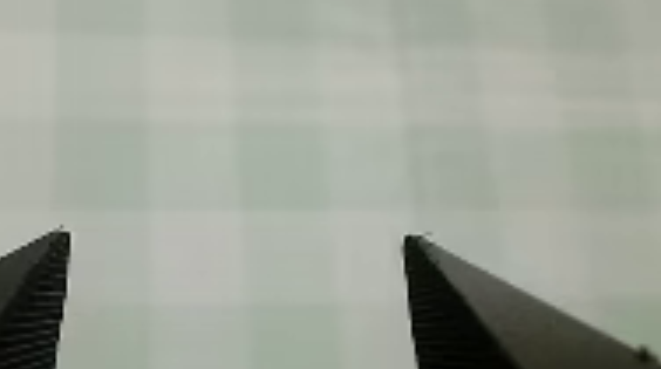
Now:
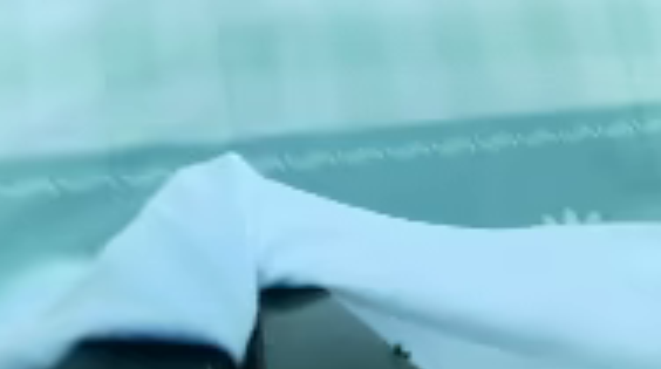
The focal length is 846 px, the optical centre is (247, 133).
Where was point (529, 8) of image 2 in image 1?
out of view
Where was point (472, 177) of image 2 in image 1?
out of view
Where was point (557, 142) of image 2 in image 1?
out of view
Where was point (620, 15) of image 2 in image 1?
out of view
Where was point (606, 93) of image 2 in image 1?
out of view
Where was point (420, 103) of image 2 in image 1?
out of view
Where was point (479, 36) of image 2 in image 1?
out of view
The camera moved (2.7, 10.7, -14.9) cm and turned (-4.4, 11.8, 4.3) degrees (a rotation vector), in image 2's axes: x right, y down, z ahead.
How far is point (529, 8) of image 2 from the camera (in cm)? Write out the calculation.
In image 1: out of view, so can't triangulate
Depth ≈ 61.8 cm
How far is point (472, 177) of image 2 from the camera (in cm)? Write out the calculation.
In image 1: out of view, so can't triangulate
Depth ≈ 56.2 cm
